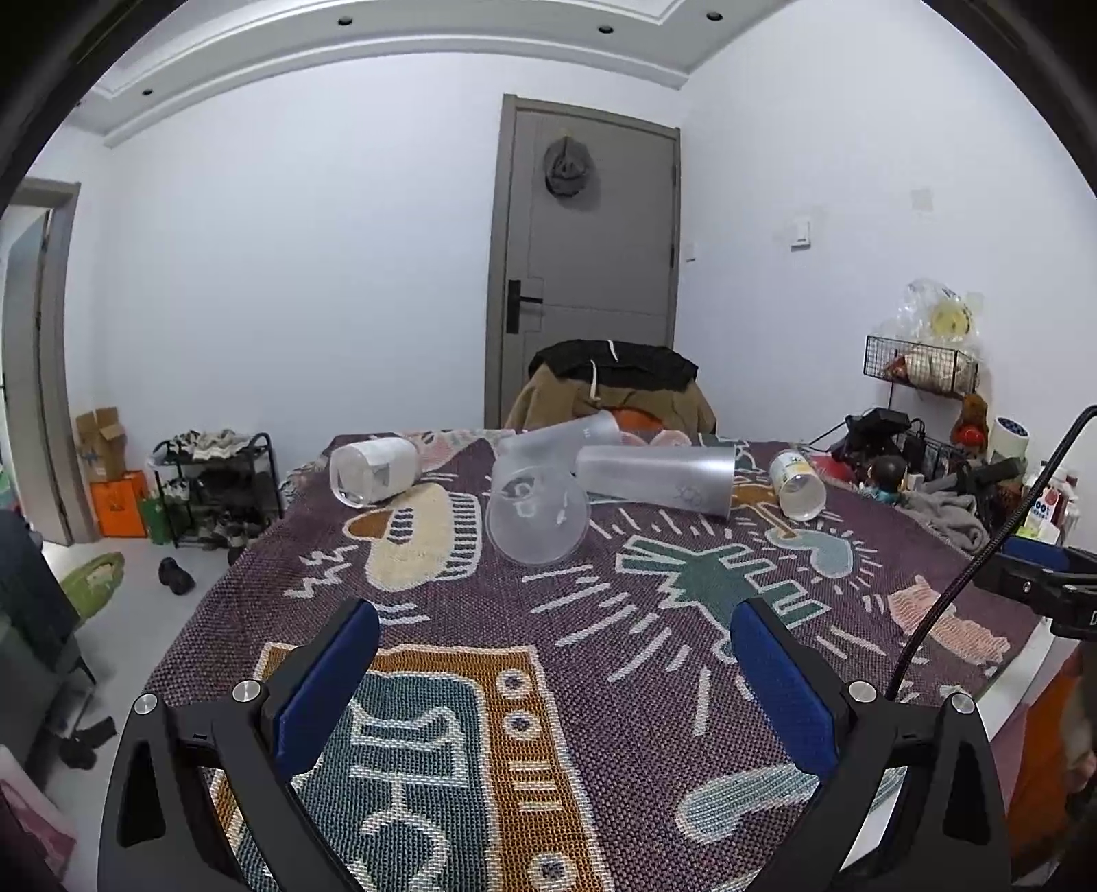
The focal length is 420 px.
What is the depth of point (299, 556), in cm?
30.6
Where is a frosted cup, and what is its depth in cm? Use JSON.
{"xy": [691, 478], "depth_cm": 44.3}
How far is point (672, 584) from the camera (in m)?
0.34
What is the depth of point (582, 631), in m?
0.28
